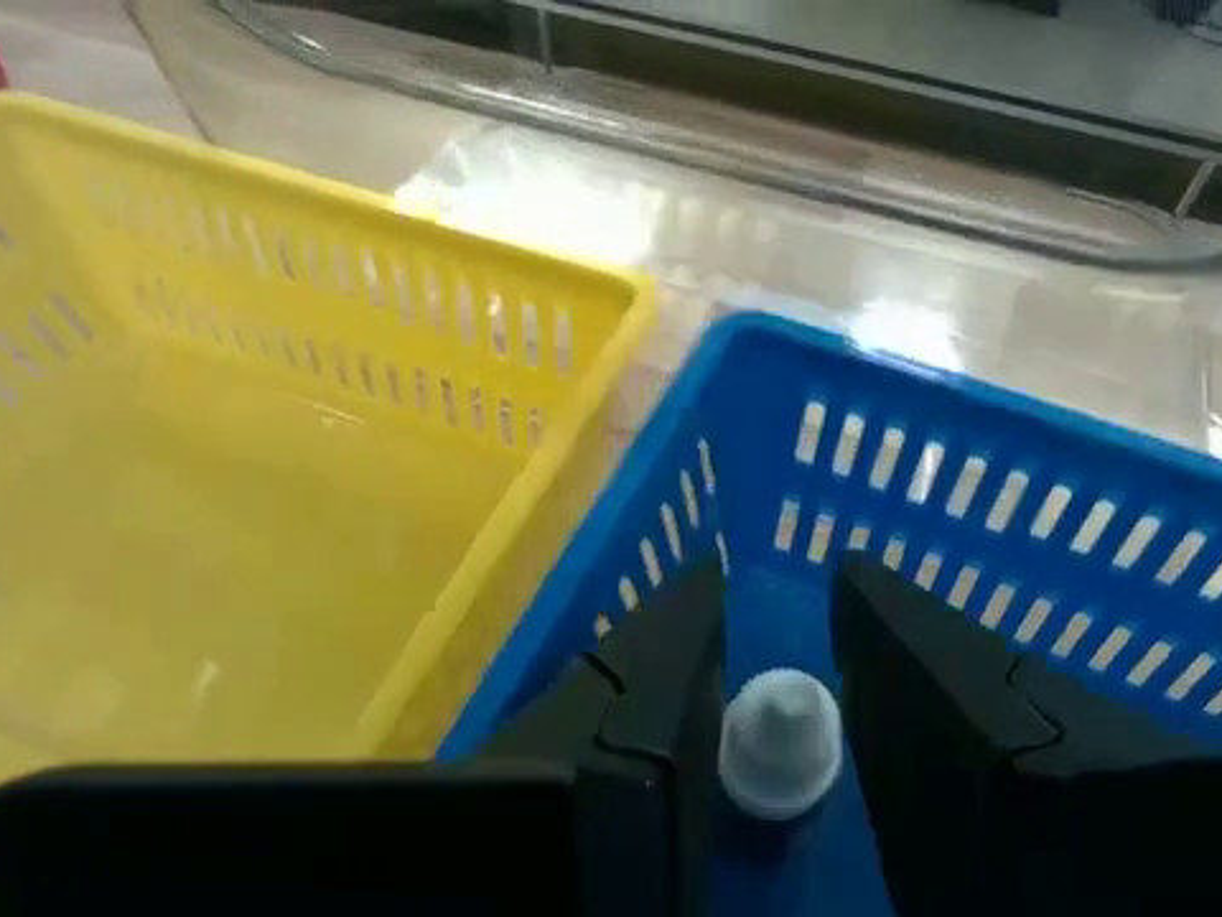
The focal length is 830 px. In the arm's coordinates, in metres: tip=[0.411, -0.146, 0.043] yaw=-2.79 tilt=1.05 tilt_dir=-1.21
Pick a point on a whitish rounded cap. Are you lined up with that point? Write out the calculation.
Whitish rounded cap: pixel (777, 739)
Going straight down, the gripper lands at: (779, 743)
Gap right in the image ≈ -0.002 m
Gap up in the image ≈ -0.015 m
Image right, in the arm's axes = (cos(yaw), sin(yaw)) = (cos(-2.79), sin(-2.79)) = (-0.939, -0.344)
Image up, in the arm's axes = (-sin(yaw), cos(yaw)) = (0.344, -0.939)
Move = gap right · image right + gap up · image up = -0.002 · (-0.939, -0.344) + (-0.015) · (0.344, -0.939) = (-0.003, 0.015) m
Target = tip + move = (0.411, -0.146) + (-0.003, 0.015) = (0.408, -0.131) m
Length of the move = √((-0.003)² + 0.015²) = 0.015 m
Lined up (within 0.02 m)? 0.015 < 0.02, so yes
